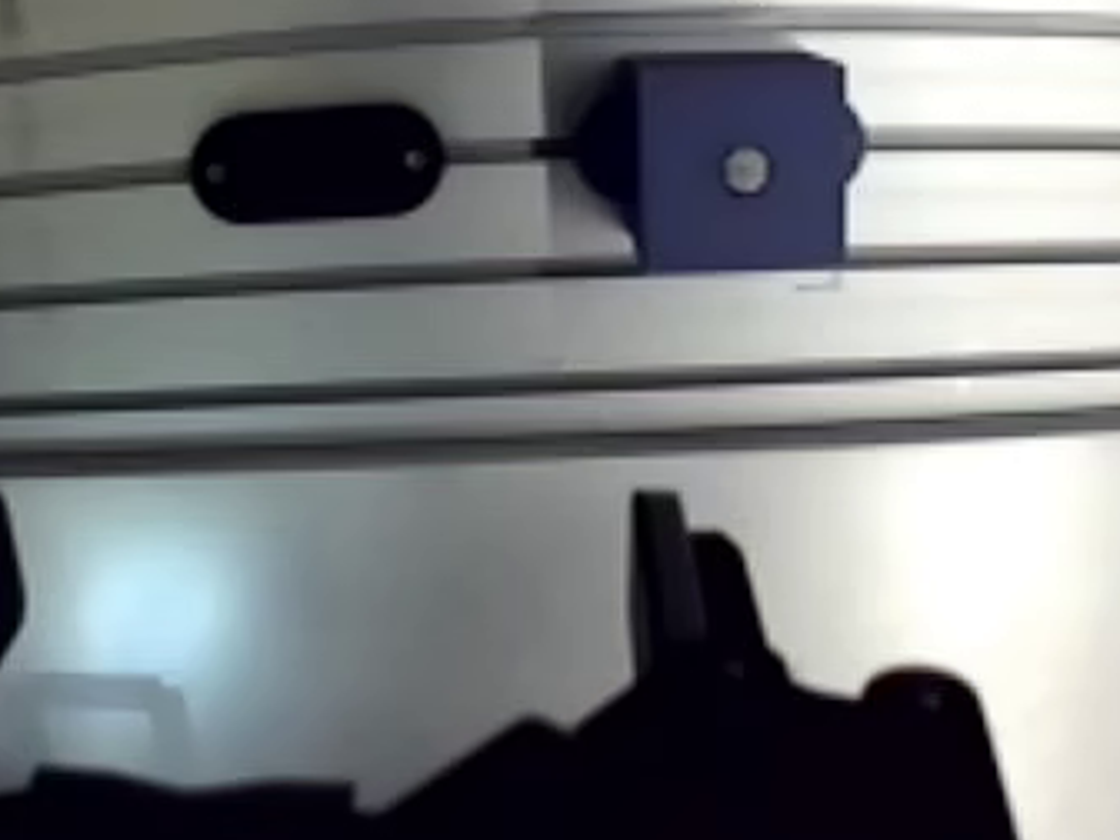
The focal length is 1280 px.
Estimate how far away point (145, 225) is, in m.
0.522
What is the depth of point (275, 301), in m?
0.533
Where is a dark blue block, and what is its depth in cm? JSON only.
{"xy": [725, 141], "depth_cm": 44.3}
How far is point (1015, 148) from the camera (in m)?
0.517
